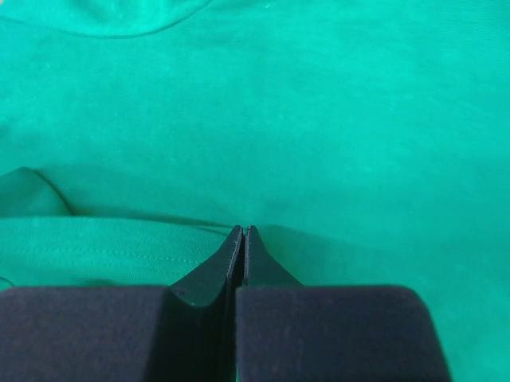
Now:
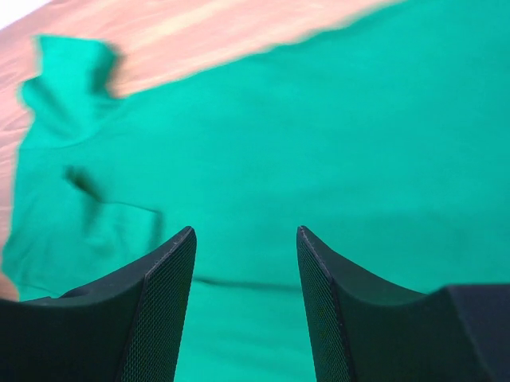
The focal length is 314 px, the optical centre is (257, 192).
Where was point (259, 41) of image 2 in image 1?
out of view
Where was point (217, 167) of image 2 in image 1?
[452, 184]
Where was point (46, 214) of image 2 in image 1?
[38, 155]
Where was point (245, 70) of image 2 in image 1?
out of view
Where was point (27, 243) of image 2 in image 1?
out of view
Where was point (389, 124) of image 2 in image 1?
out of view
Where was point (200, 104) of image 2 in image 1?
[449, 43]
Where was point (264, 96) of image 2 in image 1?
out of view
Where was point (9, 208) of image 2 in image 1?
out of view
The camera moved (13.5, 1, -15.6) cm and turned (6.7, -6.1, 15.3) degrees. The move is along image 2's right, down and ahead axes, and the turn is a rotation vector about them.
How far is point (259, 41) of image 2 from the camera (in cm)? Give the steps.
In image 1: out of view, so can't triangulate
Estimated depth ≈ 27.1 cm
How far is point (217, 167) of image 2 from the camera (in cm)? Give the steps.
In image 1: (452, 184)
Lens distortion: small
Without the rotation = (452, 184) rotated by (-6.7, 6.1, -15.3) degrees = (495, 162)
Parallax in x = 495 − 217 = 278 px
Pixels from centre = 495 − 257 = 238 px
Depth = (focal length × move right − pixels from centre × move ahead) / parallax = (314 × 13.5 − 238 × (-15.6)) / 278 = (4239 − (-3712.8)) / 278 = 7951.8 / 278 = 28.6 cm
